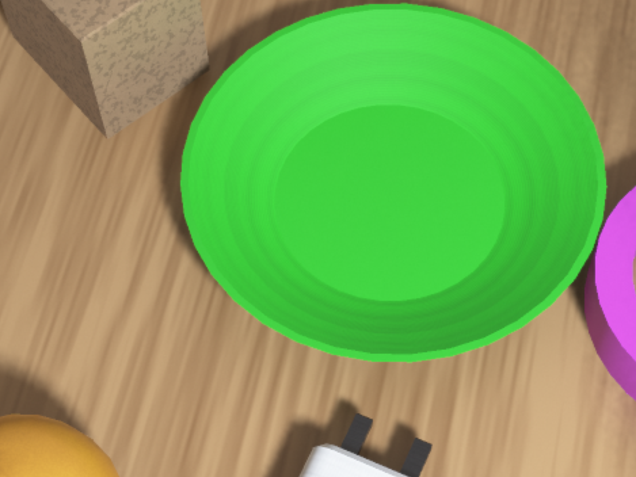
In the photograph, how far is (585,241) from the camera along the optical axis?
1.618 ft

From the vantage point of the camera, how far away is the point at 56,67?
1.784ft

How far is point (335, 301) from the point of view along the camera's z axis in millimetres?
502

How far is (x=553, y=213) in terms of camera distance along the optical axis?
0.51 meters

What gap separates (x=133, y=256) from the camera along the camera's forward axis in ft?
1.71

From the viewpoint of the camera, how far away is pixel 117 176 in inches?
21.22

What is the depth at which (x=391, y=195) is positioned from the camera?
0.53 metres

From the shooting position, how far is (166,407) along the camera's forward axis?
0.49 metres

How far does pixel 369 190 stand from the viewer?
529mm
